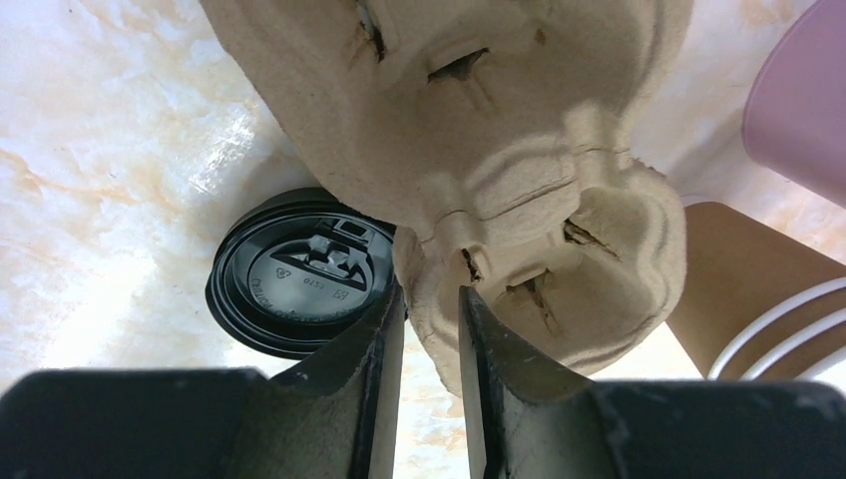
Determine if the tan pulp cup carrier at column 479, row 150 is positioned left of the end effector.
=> No
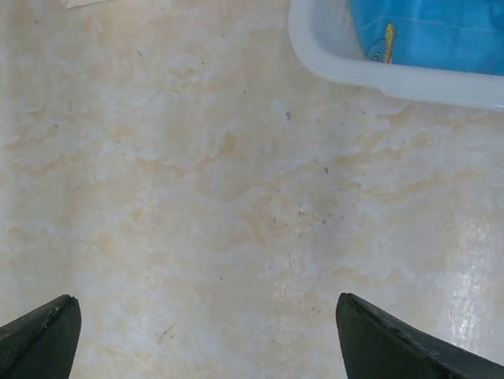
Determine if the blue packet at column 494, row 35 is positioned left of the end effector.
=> No
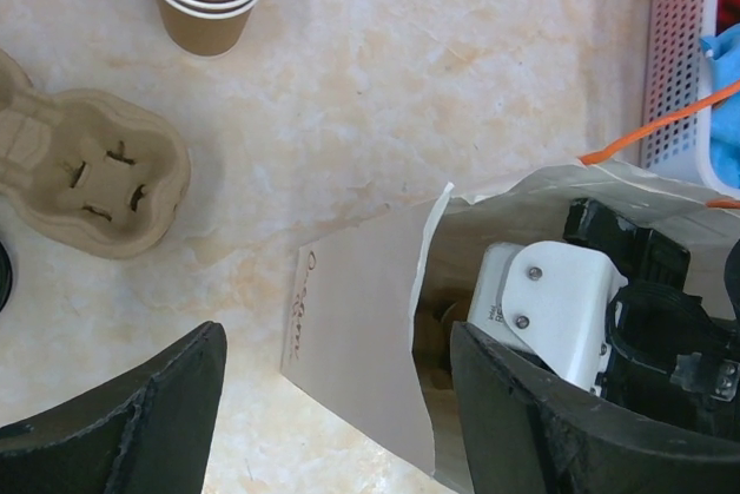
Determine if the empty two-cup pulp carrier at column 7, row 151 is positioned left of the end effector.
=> Yes
